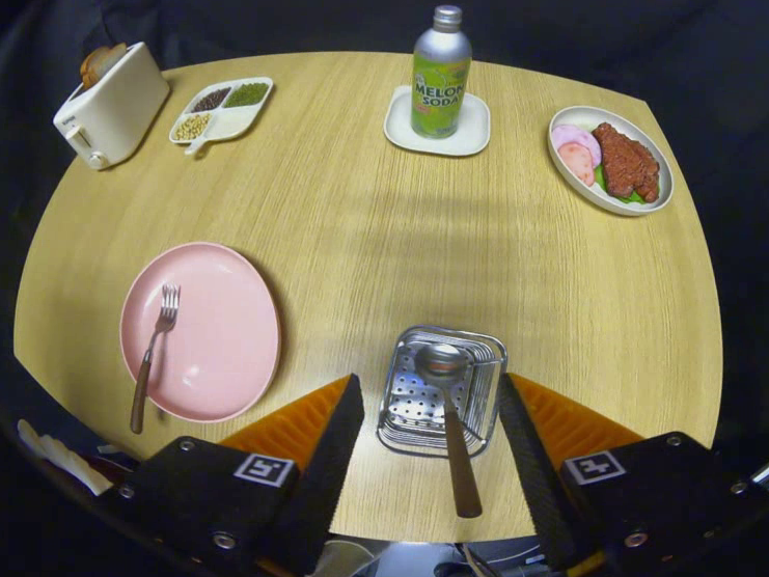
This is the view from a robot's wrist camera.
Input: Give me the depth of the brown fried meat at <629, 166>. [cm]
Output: ~38.0 cm
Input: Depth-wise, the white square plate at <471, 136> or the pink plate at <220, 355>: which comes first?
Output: the pink plate
